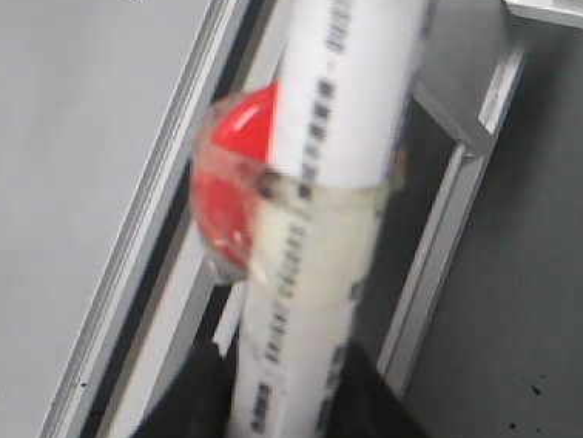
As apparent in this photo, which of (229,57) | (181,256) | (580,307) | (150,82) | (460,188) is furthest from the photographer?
(580,307)

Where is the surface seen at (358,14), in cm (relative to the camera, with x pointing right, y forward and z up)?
(0.6, 7.0, 1.9)

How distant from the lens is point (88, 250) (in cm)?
28.8

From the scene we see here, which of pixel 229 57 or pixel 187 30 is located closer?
pixel 187 30

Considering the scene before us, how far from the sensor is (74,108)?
260mm

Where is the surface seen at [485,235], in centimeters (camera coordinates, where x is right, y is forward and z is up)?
(26.4, 104.5, -2.2)

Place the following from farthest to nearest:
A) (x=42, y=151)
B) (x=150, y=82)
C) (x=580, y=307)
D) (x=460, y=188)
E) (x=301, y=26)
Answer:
(x=580, y=307)
(x=460, y=188)
(x=150, y=82)
(x=42, y=151)
(x=301, y=26)

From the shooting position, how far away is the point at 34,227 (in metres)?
0.261

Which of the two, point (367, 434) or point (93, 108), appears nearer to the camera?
point (367, 434)

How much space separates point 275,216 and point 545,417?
994mm

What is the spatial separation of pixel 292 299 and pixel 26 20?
0.183m

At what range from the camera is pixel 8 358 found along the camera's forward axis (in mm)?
272

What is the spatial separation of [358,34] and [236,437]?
0.053 metres

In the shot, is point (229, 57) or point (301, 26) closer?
point (301, 26)

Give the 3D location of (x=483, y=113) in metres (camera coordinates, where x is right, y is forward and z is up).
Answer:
(0.167, 0.661, 0.092)

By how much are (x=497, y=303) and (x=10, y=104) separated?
0.885m

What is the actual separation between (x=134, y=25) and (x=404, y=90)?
21.4 centimetres

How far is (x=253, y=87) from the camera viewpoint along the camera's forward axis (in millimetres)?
345

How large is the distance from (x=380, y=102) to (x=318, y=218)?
0.045 ft

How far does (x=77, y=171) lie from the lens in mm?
271

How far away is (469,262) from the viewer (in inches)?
41.27

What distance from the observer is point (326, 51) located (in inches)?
2.83

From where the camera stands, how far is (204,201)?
0.301 feet
